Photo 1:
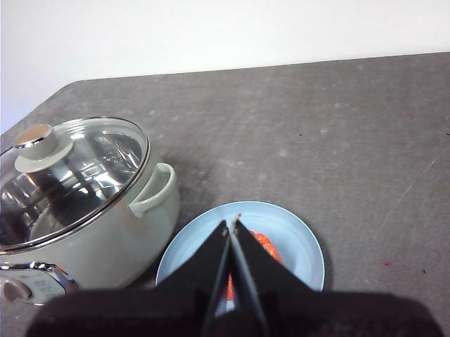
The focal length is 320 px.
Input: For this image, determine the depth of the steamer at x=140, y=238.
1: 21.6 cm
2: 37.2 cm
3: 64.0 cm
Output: 2: 37.2 cm
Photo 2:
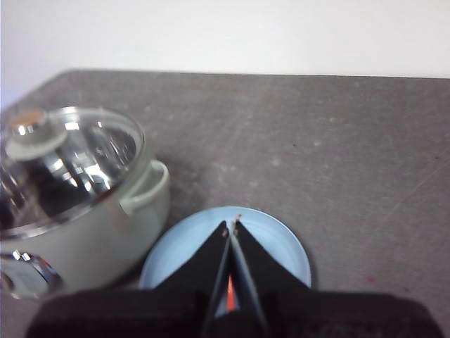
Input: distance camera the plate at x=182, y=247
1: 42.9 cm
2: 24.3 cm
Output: 1: 42.9 cm
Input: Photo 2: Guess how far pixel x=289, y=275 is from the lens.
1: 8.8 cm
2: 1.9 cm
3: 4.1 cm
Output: 1: 8.8 cm
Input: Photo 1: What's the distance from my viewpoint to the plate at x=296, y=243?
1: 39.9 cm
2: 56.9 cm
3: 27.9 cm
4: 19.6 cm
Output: 1: 39.9 cm
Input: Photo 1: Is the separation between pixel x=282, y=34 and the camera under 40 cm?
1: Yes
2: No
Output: 2: No
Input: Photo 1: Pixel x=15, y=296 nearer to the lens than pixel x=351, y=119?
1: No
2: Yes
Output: 2: Yes
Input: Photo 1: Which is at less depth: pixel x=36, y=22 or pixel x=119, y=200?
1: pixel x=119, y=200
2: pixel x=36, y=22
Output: 1: pixel x=119, y=200
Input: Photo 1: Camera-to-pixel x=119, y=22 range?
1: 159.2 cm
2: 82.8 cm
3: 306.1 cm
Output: 2: 82.8 cm
